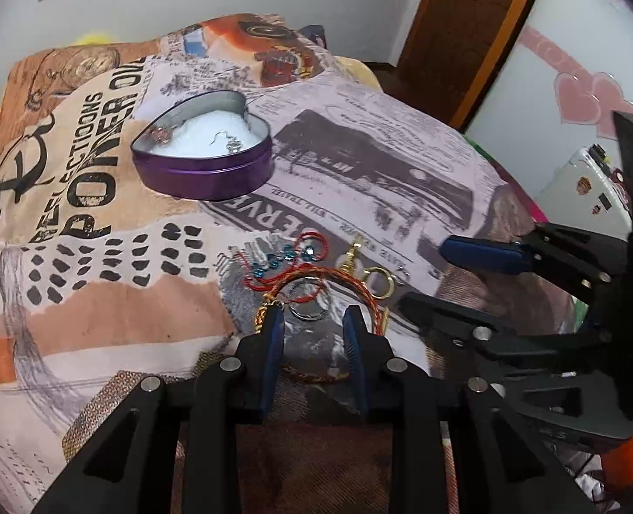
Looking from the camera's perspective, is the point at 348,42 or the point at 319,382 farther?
the point at 348,42

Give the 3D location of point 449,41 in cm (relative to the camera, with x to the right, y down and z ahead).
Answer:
(90.2, -142.8, 119.6)

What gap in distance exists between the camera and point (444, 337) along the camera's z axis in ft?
0.360

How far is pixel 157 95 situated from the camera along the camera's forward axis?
0.615ft

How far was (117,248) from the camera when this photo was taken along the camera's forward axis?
4.99 inches

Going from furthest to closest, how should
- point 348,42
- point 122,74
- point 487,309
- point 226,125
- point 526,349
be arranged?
1. point 348,42
2. point 122,74
3. point 226,125
4. point 487,309
5. point 526,349

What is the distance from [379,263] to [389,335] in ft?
0.141

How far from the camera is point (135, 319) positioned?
9.9 cm

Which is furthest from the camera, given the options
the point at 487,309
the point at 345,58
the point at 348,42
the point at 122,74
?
the point at 348,42

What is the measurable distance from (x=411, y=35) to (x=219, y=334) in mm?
2241

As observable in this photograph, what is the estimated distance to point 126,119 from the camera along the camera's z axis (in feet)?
0.541

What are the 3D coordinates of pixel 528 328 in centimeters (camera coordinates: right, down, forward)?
(14.5, 5.1, 13.7)

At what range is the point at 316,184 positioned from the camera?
176mm

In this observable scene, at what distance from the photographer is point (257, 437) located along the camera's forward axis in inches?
3.35

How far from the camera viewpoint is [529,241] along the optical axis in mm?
120

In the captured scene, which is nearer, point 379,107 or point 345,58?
point 379,107

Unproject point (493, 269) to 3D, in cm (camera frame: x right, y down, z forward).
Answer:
(10.5, 0.8, 13.4)

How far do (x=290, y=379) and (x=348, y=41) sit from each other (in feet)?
6.604

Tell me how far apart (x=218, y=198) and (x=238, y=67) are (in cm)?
23.4

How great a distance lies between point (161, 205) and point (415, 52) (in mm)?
2148

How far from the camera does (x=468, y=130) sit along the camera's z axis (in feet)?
3.260

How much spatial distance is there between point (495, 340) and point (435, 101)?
6.661ft

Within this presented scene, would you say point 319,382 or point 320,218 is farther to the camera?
point 320,218
